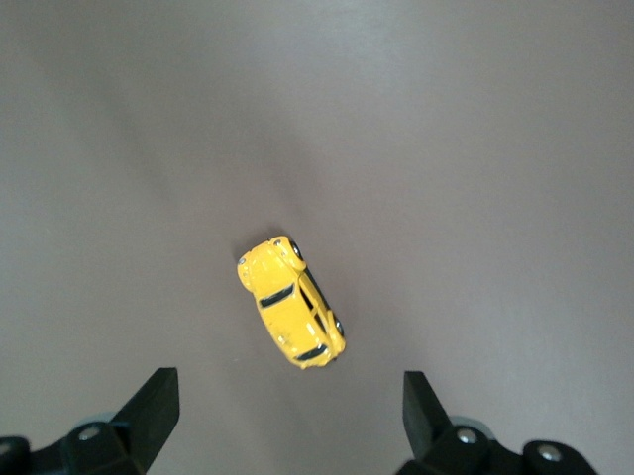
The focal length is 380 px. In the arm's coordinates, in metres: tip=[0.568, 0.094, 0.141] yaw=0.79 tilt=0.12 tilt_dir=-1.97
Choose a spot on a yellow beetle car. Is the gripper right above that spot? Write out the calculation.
Yellow beetle car: at (298, 317)
Where the gripper would land: (322, 288)
Offset right in the picture ≈ -0.016 m
Offset up in the picture ≈ -0.013 m
Picture right, in the arm's axes = (cos(yaw), sin(yaw)) = (cos(0.79), sin(0.79)) = (0.704, 0.710)
Picture up, in the arm's axes = (-sin(yaw), cos(yaw)) = (-0.710, 0.704)
Move = offset right · picture right + offset up · picture up = -0.016 · (0.704, 0.710) + (-0.013) · (-0.710, 0.704) = (-0.002, -0.021) m
New position = tip + move = (0.568, 0.094) + (-0.002, -0.021) = (0.566, 0.073) m
Distance to move = √((-0.002)² + (-0.021)²) = 0.021 m
Lined up (within 0.02 m)? 0.021 ≥ 0.02, so no
